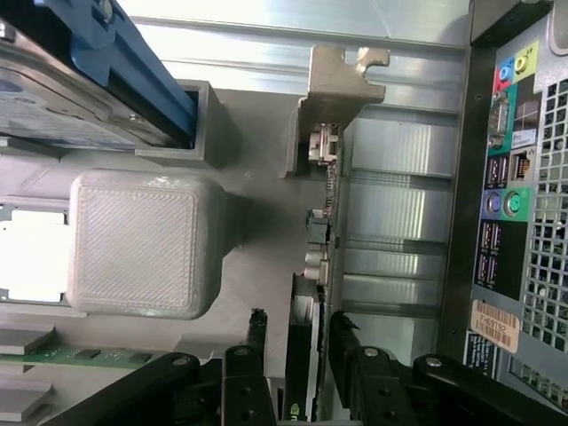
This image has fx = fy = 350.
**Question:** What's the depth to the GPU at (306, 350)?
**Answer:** Approx. 0.133 meters

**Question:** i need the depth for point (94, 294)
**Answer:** Approx. 0.066 meters

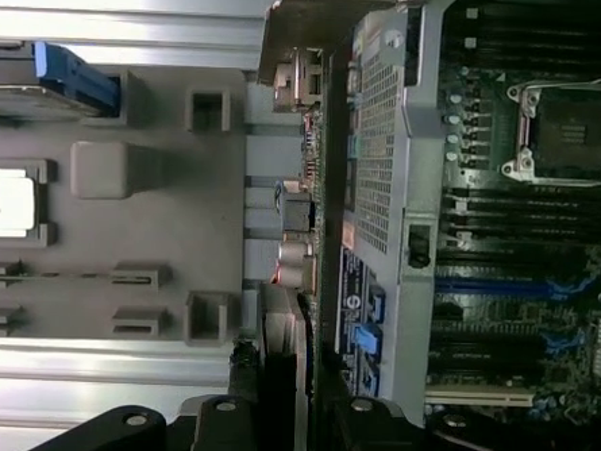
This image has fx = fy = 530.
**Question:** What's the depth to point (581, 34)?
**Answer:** Approx. 0.390 meters

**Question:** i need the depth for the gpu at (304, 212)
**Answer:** Approx. 0.144 meters

